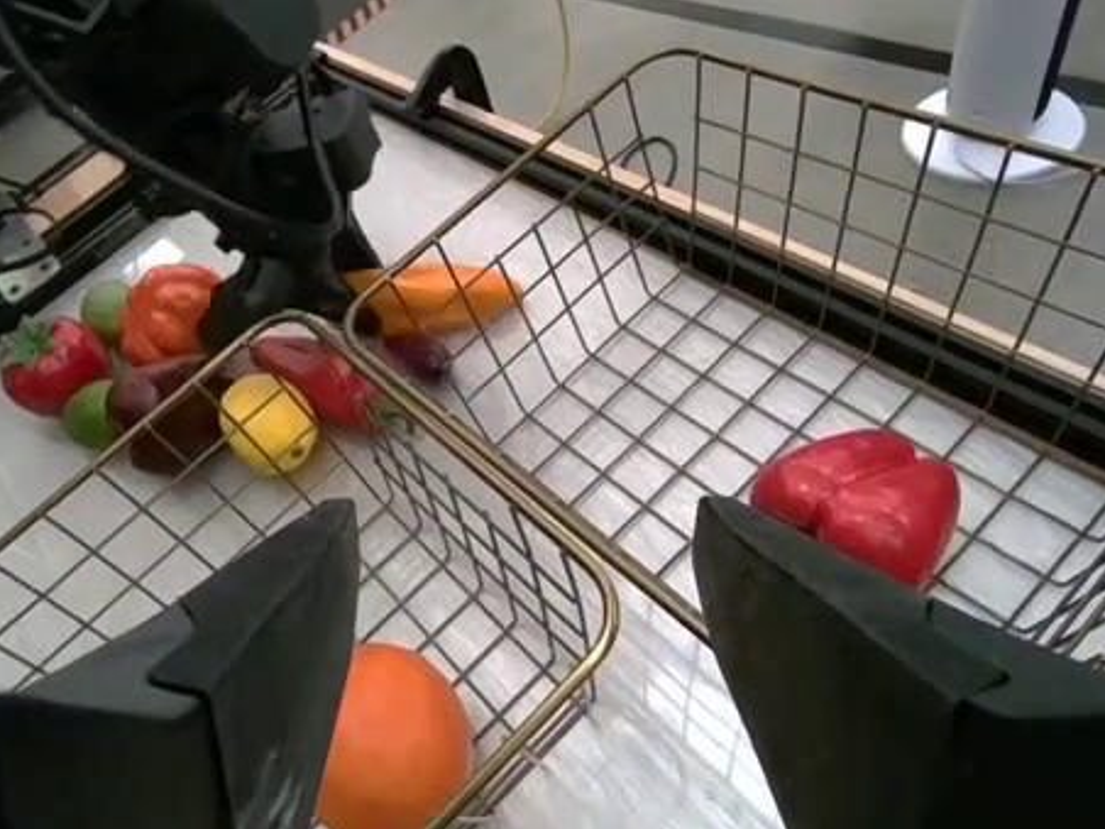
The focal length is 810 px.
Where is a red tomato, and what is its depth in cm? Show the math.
Location: (50, 355)
Edge pixels: (8, 395), (89, 327)
Apparent size = √((89 - 8)² + (395 - 327)²) = 106 px
Actual size ≈ 6.8 cm
Distance from the camera = focal length × actual size / apparent size = 810 × 6.8 / 106 = 52.0 cm
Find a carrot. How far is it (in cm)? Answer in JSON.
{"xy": [421, 306], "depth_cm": 47.7}
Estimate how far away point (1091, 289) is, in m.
1.292
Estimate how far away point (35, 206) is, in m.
0.761
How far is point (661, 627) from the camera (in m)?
0.356
